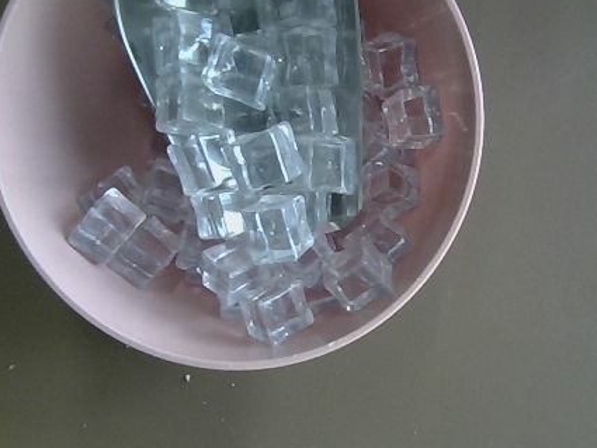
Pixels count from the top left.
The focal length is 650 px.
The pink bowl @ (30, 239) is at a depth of twenty-eight centimetres.
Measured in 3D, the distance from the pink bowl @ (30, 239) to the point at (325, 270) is twelve centimetres.
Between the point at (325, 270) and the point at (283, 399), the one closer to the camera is the point at (325, 270).
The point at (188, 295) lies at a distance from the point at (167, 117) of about nine centimetres.
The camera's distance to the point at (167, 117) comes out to twenty-eight centimetres.
